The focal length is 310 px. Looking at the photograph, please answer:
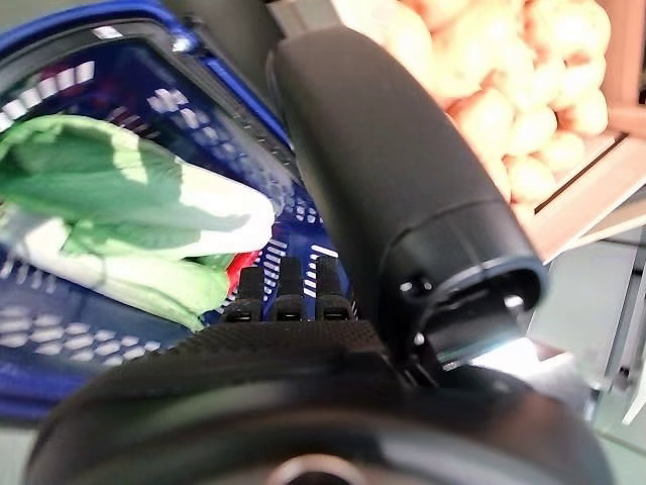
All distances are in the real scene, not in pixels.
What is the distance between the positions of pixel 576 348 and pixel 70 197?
5.227ft

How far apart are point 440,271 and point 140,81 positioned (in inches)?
13.16

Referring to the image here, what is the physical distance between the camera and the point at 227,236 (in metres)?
0.433

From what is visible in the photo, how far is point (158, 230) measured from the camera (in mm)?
372

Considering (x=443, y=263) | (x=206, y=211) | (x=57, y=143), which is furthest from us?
(x=206, y=211)

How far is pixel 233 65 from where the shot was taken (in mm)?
265

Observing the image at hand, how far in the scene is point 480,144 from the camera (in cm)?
29.1

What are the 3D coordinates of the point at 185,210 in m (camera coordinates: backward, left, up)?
(-0.351, 0.154, 0.031)

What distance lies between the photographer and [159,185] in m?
0.319

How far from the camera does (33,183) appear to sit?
249mm

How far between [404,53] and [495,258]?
19.6 centimetres

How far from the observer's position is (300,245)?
51.2cm

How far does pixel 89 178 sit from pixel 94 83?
0.083 meters

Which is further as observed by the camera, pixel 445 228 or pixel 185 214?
pixel 185 214

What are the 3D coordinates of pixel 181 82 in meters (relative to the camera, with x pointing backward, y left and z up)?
(-0.279, 0.126, 0.142)

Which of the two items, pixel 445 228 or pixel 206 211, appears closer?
pixel 445 228

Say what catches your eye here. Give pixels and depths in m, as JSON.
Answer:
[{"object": "napa cabbage", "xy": [130, 196], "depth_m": 0.301}]

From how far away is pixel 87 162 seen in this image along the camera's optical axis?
270 millimetres
